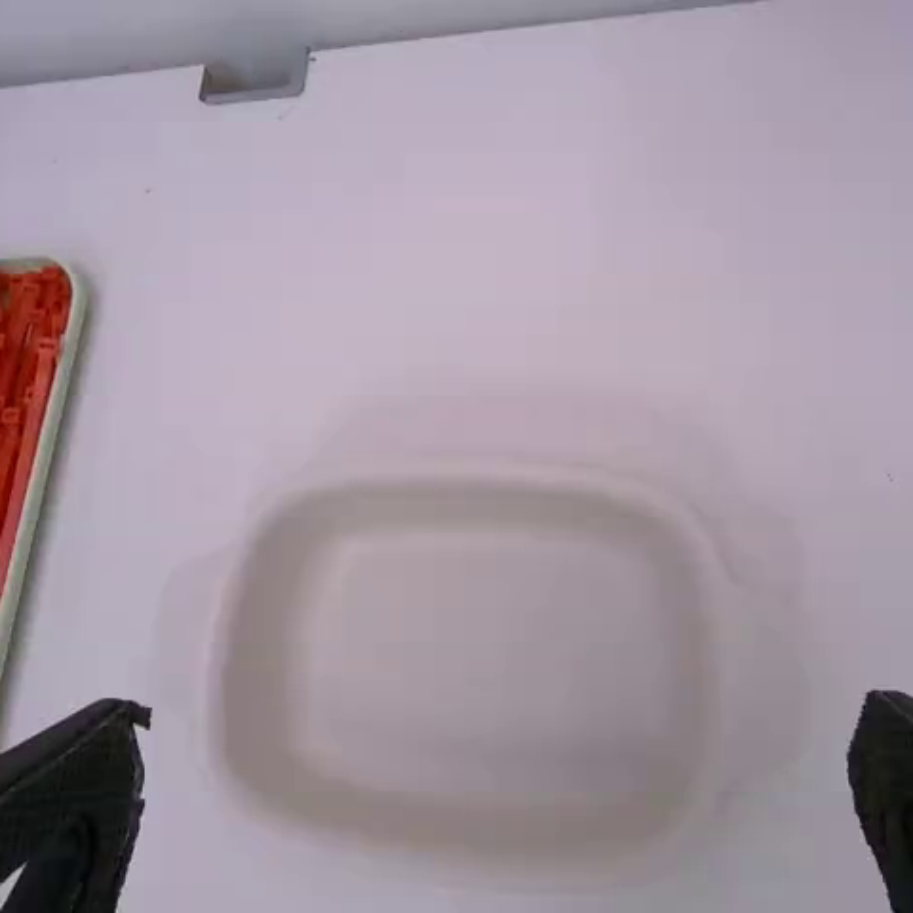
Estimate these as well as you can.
Distance of the white bowl seen at (476, 647) from the gripper fingertips? Report lengths in cm.
Answer:
roughly 21.3 centimeters
